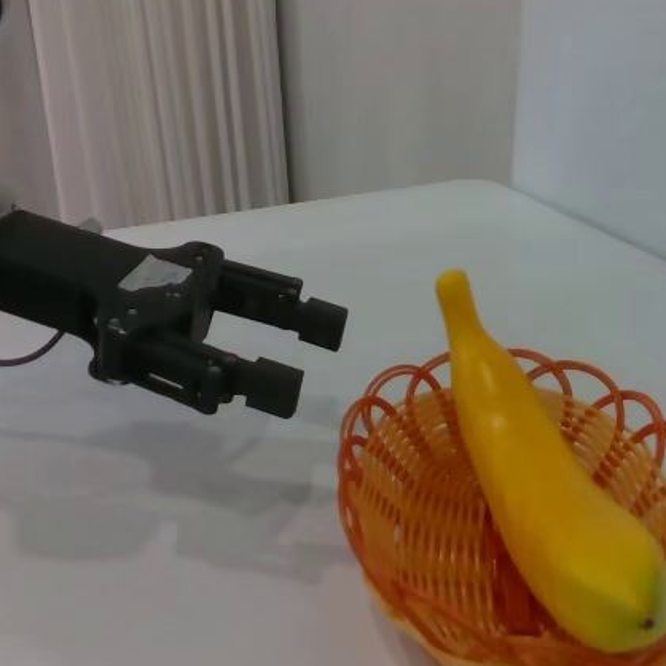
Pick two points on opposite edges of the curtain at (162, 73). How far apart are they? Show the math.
Physical size: about 43.7 cm
Edges: (40, 81), (278, 66)
Size in the image = sqrt((278 - 40)^2 + (81 - 66)^2) = 238 px
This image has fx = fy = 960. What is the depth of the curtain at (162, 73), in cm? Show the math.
Depth = focal length * physical size / size in the image = 960 * 43.7 / 238 = 176.3 cm
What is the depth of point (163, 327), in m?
0.35
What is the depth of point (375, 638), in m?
0.33
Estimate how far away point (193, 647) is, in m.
0.32
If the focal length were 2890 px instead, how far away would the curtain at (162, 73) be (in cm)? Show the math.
Depth = focal length * physical size / size in the image = 2890 * 43.7 / 238 = 530.6 cm
